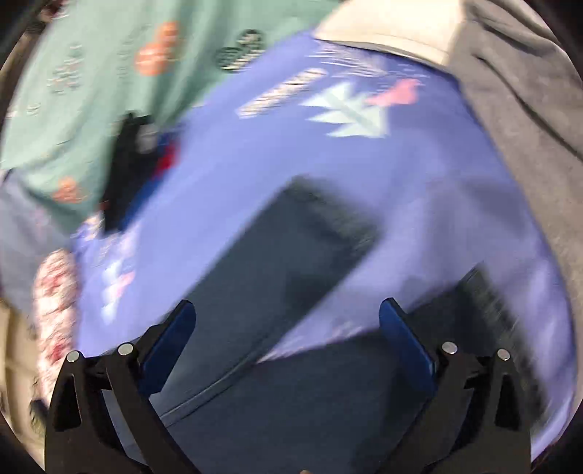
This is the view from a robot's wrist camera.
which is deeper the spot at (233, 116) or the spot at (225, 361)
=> The spot at (233, 116).
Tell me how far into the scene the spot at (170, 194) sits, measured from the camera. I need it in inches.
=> 14.8 in.
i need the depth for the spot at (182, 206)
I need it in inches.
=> 13.3 in.
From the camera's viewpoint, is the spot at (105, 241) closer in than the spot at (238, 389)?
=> Nope.
